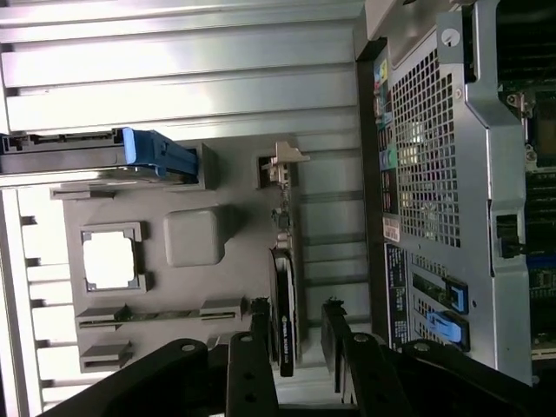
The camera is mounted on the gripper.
| point-to-point distance the gpu near (284,304)–the point at (234,246) | 9cm |
| nearer item, the point at (234,246) vs the gpu near (284,304) | the gpu near (284,304) |
| the point at (89,351) observed depth | 31cm |
| closer to viewer the point at (181,188) vs the point at (377,361) | the point at (377,361) |
| the point at (533,365) depth from viewpoint | 31cm |
| point-to-point distance the point at (89,351)–the point at (495,393) | 33cm |
